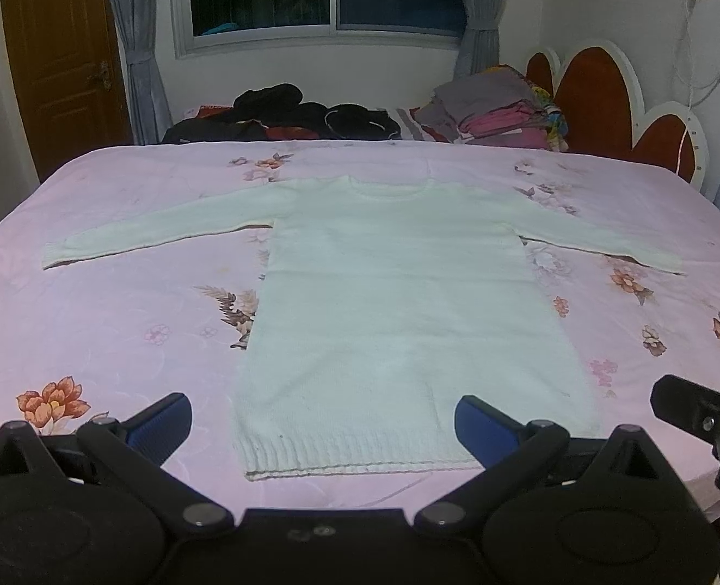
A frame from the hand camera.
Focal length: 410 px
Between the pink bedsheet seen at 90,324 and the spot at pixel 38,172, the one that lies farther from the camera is the spot at pixel 38,172.
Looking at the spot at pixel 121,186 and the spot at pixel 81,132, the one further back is the spot at pixel 81,132.
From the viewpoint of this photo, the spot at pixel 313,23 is 1.89 m away.
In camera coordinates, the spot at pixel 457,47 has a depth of 1.99 m.
